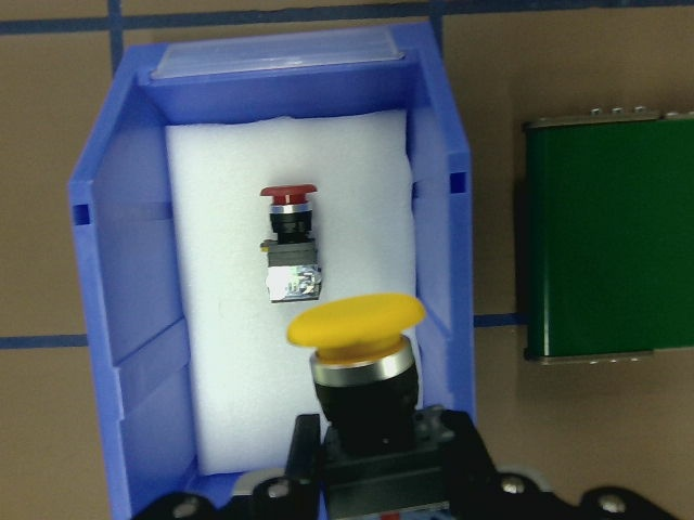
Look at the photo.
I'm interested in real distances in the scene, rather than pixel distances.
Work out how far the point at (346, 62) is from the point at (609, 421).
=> roughly 35.4cm
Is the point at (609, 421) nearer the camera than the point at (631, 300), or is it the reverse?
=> the point at (631, 300)
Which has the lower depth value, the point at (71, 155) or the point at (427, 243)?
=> the point at (427, 243)
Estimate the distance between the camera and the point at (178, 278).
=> roughly 36.6cm
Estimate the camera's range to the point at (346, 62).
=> roughly 31.7cm
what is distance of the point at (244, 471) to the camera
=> roughly 38.3cm
